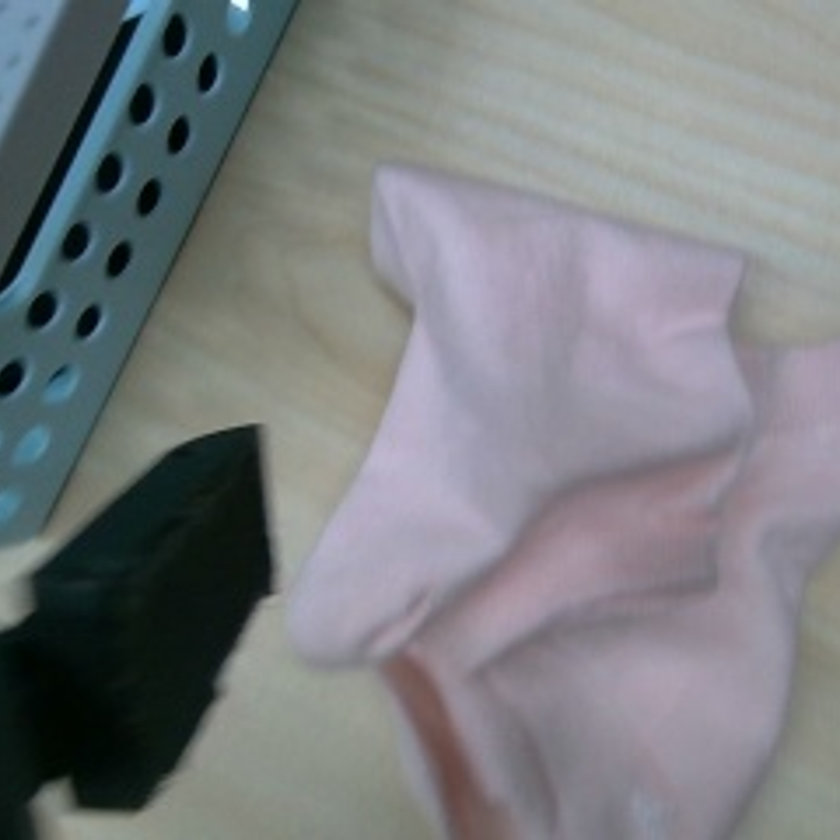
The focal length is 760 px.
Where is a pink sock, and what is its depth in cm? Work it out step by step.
Pixel: (593, 684)
Opposite edges: (572, 497), (779, 725)
Span in the image = √((779 − 572)² + (725 − 497)²) = 308 px
Real span ≈ 6.8 cm
Distance = focal length × real span / span in the image = 760 × 6.8 / 308 = 16.8 cm
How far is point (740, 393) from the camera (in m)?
0.17
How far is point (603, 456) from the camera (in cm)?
17.0
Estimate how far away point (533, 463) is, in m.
0.17
